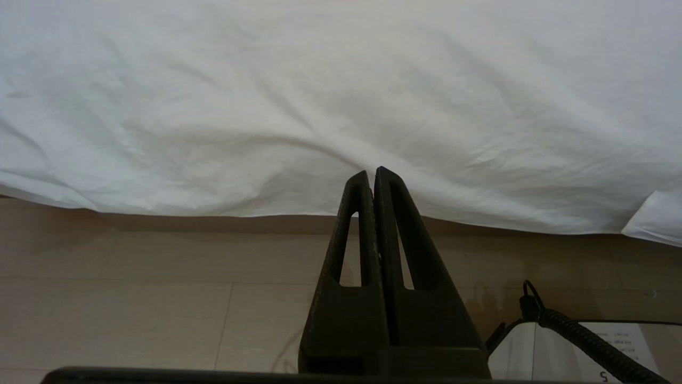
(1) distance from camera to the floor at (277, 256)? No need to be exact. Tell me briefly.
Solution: Roughly 83 centimetres.
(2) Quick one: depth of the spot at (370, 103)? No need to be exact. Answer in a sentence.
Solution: The depth is 35 centimetres.
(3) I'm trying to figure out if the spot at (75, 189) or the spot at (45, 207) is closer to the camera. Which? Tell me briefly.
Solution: Closer: the spot at (75, 189)
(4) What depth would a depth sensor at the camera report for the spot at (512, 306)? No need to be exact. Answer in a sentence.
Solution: Its depth is about 75 centimetres.
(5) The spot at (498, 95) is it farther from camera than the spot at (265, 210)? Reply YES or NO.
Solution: NO.
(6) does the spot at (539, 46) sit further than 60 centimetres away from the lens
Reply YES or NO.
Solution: NO.
